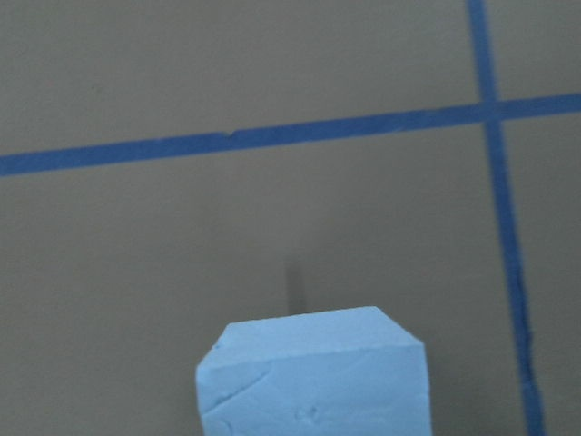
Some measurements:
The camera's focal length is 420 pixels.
Q1. Which of the two, the spot at pixel (377, 386) or the spot at pixel (245, 82), is further from the camera?
A1. spot at pixel (245, 82)

Q2. How far away from the viewer does the spot at pixel (413, 156) sit in cm? Digits only.
A2. 21.5

Q3. How far does the spot at pixel (379, 107) lie from the point of view of this shot in cm? Digits only.
A3. 21.6

Q4. distance from camera to the spot at pixel (406, 107) in cm? Digits only.
A4. 21.7

Q5. Say how far the spot at pixel (413, 156) is from the spot at pixel (245, 82). Use cm. Digits only.
A5. 9.3

Q6. Please report the distance between the lens and the spot at pixel (196, 315). Use cm. Digits only.
A6. 20.2

